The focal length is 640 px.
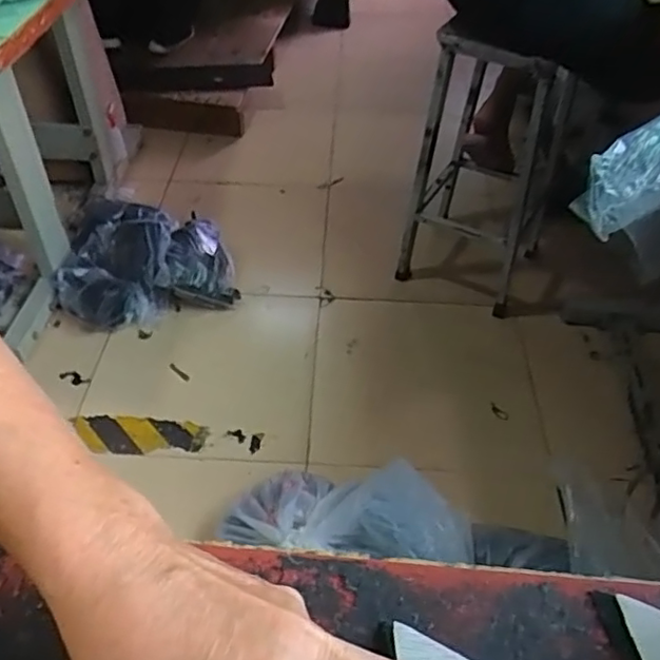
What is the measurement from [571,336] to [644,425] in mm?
278

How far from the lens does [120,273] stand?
152.0cm

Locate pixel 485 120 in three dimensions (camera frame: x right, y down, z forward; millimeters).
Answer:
(391, -526, 1606)

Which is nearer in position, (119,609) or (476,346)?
(119,609)

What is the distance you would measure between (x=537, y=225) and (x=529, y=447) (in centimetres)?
61.1

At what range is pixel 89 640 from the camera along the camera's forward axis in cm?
21.2

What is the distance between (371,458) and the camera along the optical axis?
1.270 m

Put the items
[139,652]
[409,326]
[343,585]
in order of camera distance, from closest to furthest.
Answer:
[139,652] → [343,585] → [409,326]

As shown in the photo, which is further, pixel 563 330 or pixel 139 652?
pixel 563 330

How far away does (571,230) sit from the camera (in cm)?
157.5

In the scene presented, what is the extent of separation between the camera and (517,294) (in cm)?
173.7

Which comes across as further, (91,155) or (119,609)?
(91,155)

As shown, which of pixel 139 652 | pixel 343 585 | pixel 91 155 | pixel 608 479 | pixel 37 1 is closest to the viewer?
pixel 139 652

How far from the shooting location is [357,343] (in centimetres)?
150.4

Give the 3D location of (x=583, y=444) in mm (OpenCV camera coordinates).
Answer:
(517, 233, 1302)

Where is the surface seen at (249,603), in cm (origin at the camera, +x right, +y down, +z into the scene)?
(-2.9, 9.7, 22.6)

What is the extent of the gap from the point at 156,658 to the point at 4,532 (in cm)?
7.0

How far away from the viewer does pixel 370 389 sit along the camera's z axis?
1.405m

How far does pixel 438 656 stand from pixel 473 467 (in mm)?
1031

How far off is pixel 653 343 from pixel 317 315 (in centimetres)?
79.2

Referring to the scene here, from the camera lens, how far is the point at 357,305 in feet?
5.234

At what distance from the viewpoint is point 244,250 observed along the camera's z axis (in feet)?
6.320

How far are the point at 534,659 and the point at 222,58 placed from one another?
2347 millimetres
